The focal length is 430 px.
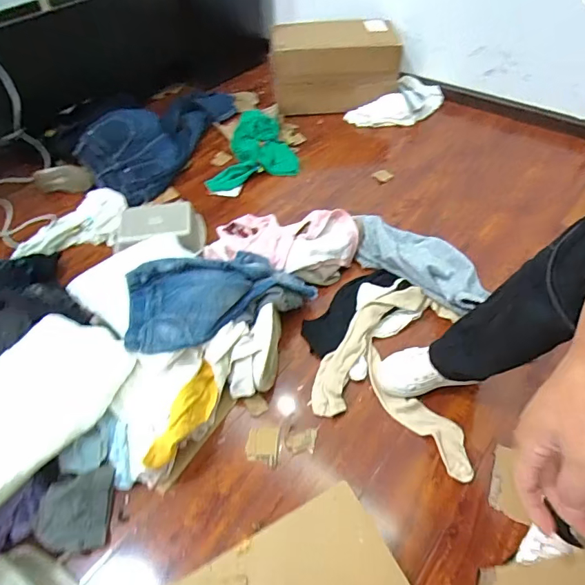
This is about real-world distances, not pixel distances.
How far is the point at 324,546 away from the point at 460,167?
1.29 metres

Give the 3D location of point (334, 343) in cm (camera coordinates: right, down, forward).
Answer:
(9.9, 11.8, 101.4)

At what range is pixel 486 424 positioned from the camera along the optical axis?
0.90 m

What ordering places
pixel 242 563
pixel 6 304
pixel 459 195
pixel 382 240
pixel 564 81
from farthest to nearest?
pixel 564 81
pixel 459 195
pixel 382 240
pixel 6 304
pixel 242 563

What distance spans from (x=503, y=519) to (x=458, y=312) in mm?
445

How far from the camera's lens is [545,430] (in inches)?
11.41

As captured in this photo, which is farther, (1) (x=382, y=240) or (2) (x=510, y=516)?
(1) (x=382, y=240)

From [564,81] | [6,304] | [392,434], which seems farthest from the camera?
[564,81]

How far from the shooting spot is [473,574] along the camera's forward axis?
730 millimetres

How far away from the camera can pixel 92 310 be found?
1079 mm

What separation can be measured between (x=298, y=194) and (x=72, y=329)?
826mm

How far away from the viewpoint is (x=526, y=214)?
4.491ft

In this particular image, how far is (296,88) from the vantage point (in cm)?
175.3

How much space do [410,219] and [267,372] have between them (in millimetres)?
707

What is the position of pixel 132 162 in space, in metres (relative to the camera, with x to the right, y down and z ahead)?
(-0.568, -0.463, 1.544)

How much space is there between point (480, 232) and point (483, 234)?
14 mm

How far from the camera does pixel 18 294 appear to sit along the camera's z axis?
104.0cm

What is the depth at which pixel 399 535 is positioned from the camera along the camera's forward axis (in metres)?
0.77

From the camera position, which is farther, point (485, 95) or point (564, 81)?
point (485, 95)

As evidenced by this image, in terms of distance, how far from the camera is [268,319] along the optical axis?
39.77 inches

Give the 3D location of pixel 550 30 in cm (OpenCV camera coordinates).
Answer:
(90.5, -92.0, 152.1)

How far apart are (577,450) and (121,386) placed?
2.770 feet

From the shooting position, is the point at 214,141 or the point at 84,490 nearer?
the point at 84,490
